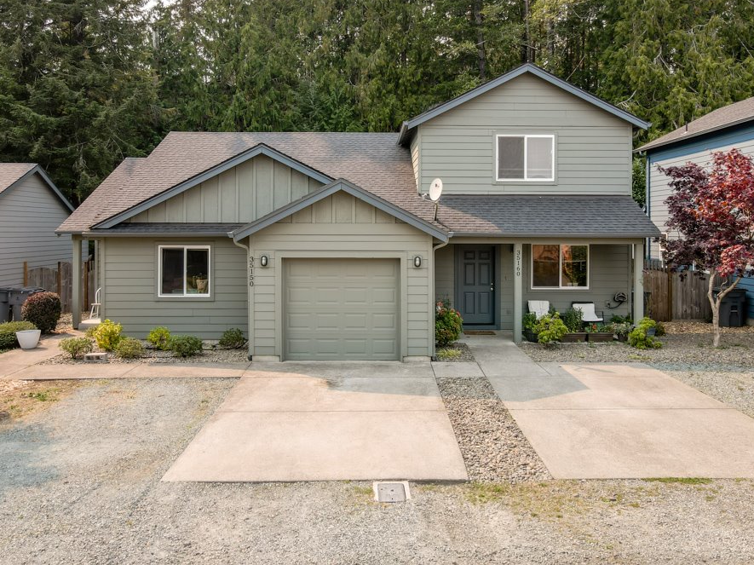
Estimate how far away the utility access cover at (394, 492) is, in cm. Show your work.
Edge pixels: (373, 492), (410, 493)
True size: about 35.8 cm
Size in the image = sqrt((410 - 373)^2 + (493 - 492)^2) = 37 px
Focal length: about 560 px
Depth = focal length * true size / size in the image = 560 * 35.8 / 37 = 541.8 cm
